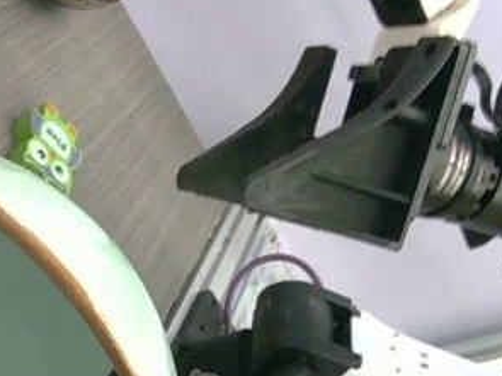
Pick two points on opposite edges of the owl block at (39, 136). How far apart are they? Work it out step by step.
True size ≈ 5.6 cm
Edges: (15, 121), (79, 161)
Apparent size = √((79 - 15)² + (161 - 121)²) = 75 px
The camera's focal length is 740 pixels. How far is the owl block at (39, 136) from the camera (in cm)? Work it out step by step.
Distance = focal length × true size / apparent size = 740 × 5.6 / 75 = 55.3 cm
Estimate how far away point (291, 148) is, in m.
0.419
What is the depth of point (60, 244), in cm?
11.0
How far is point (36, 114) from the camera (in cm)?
54.5
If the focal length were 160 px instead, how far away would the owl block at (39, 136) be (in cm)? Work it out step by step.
Distance = focal length × true size / apparent size = 160 × 5.6 / 75 = 11.9 cm
